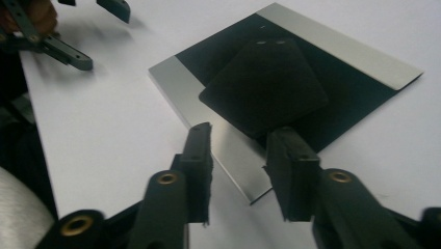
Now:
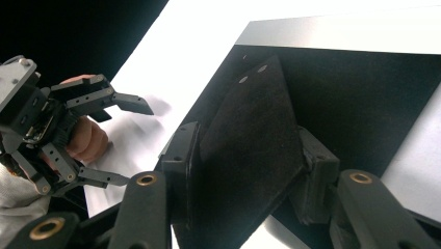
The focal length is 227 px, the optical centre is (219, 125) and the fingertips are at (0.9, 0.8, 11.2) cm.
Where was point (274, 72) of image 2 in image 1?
[293, 48]
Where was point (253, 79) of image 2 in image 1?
[271, 45]
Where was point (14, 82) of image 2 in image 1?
out of view
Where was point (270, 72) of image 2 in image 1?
[289, 47]
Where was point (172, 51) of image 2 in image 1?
out of view
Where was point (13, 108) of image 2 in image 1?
out of view
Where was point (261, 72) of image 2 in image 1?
[279, 44]
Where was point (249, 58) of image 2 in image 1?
[266, 30]
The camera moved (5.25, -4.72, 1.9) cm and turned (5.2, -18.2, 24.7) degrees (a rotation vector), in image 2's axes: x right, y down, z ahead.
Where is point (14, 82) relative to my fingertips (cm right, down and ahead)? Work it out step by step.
In image 1: out of view, so can't triangulate
Depth by eye ≈ 18.7 cm
Right of the camera ≈ -17.1 cm
Down from the camera ≈ -3.6 cm
From the fingertips = (right, down, depth) − fingertips = (-17.1, -3.6, 18.7) − (0.9, 0.8, 11.2) = (-18.0, -4.4, 7.5) cm
Between the fingers? no
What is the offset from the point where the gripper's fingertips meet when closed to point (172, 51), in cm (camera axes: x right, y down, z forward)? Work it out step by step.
In image 1: out of view, so can't triangulate
Depth by eye ≈ 32.7 cm
Right of the camera = (x − centre x) × depth / focal length = (172 − 219) × 32.7 / 227 = -6.8 cm
Down from the camera = (y − centre y) × depth / focal length = (51 − 125) × 32.7 / 227 = -10.7 cm
From the fingertips = (right, down, depth) − fingertips = (-6.8, -10.7, 32.7) − (0.9, 0.8, 11.2) = (-7.7, -11.5, 21.5) cm
Between the fingers? no
